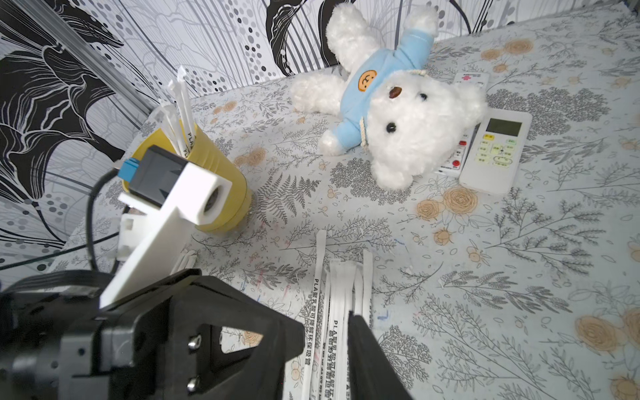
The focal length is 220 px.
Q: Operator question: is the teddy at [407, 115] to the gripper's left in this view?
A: no
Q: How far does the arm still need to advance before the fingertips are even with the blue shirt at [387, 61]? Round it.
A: approx. 29 cm
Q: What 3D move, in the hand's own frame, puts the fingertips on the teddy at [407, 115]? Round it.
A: right by 10 cm, up by 5 cm, forward by 21 cm
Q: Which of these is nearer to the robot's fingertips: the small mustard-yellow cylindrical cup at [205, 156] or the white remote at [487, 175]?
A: the small mustard-yellow cylindrical cup
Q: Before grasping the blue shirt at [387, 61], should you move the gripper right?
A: yes
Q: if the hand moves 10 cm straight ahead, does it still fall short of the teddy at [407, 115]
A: yes
